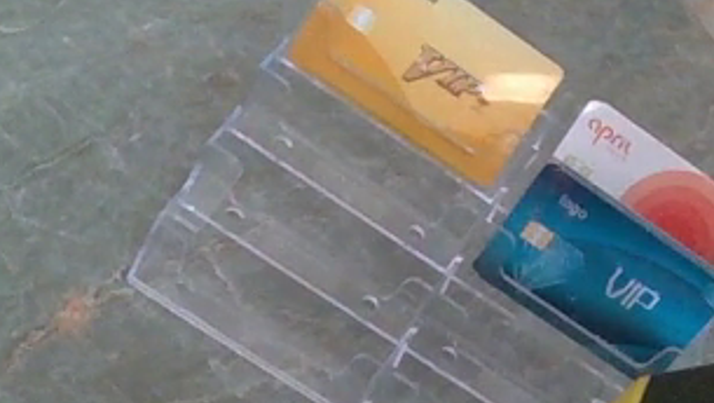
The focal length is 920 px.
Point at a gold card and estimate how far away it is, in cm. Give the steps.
Pixel: (417, 85)
Opposite edges: (385, 125), (465, 1)
Size in pixels = sqrt((465 - 385)^2 + (125 - 1)^2) = 148 px
Real size ≈ 5.5 cm
Distance from the camera = focal length * real size / size in pixels = 920 * 5.5 / 148 = 34.2 cm
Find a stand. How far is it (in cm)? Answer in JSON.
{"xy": [349, 298], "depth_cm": 38.2}
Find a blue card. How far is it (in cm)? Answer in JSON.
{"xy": [607, 279], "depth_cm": 35.7}
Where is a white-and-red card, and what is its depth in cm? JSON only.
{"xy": [666, 183], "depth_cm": 36.3}
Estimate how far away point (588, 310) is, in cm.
36.3
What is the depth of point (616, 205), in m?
0.35
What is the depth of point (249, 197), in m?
0.34
